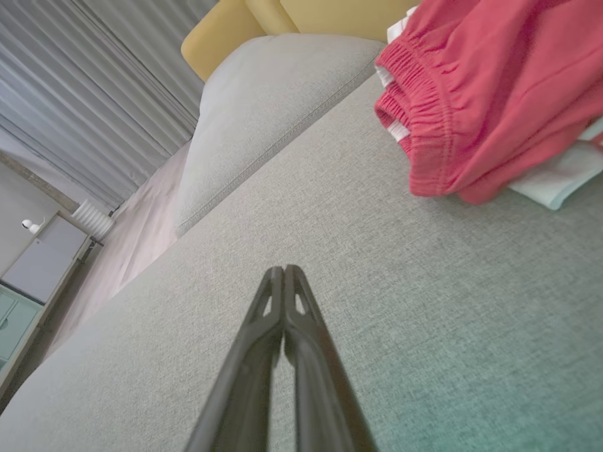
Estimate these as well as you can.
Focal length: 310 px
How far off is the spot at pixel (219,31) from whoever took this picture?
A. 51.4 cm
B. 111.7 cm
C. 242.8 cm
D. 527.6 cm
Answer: C
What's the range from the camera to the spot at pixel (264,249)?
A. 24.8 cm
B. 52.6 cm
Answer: A
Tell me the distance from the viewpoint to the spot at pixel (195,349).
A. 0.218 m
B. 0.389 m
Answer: A
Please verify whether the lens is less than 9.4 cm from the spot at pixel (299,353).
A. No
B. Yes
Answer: B
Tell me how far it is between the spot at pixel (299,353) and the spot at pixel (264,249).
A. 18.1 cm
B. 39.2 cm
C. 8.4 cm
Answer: A
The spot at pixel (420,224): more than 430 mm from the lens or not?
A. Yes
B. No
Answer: B
